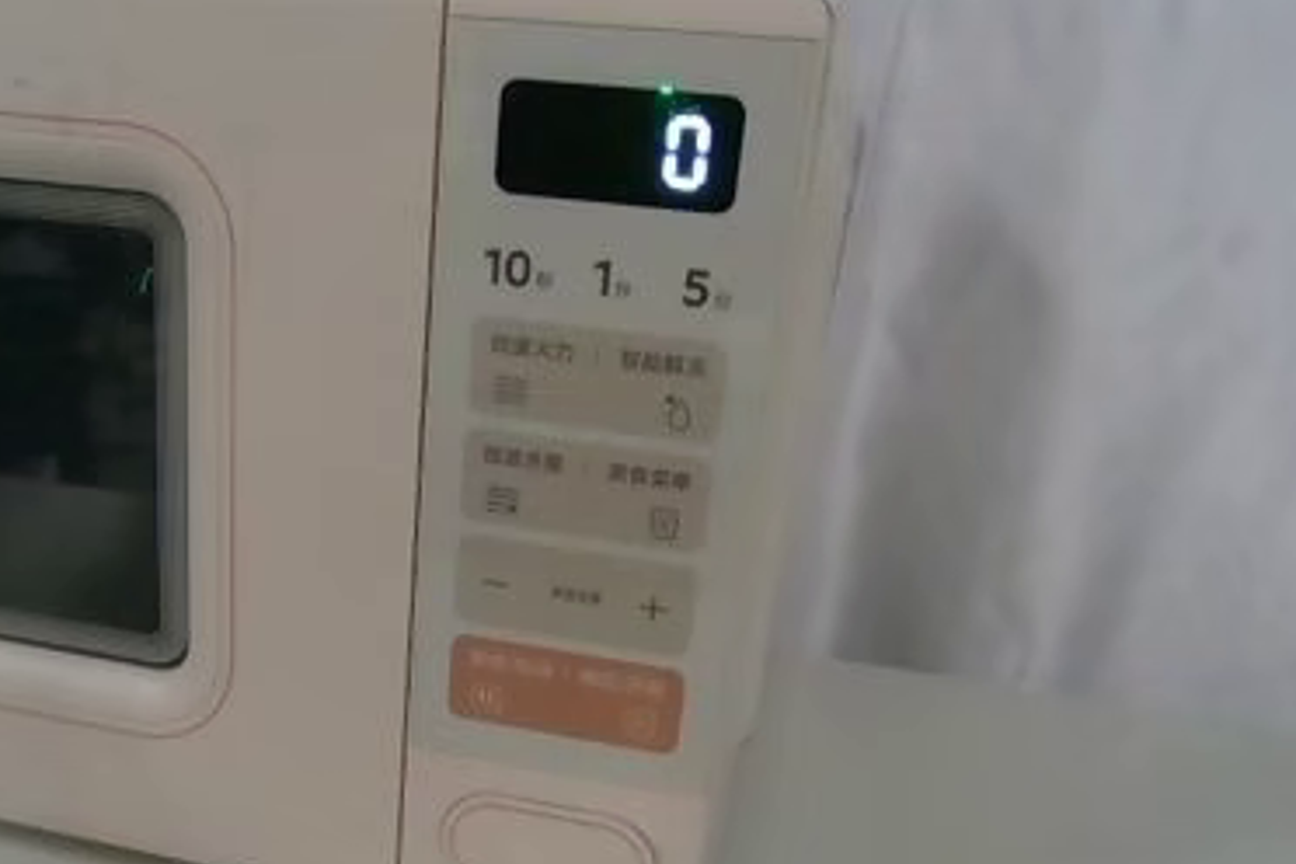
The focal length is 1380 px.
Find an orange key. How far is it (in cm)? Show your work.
Location: (569, 698)
Opposite edges: (452, 675), (679, 713)
Size in pixels = √((679 − 452)² + (713 − 675)²) = 230 px
True size ≈ 5.7 cm
Distance from the camera = focal length × true size / size in pixels = 1380 × 5.7 / 230 = 34.2 cm
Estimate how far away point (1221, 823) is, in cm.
49.1
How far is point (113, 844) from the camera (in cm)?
42.3
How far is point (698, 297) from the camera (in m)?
0.30
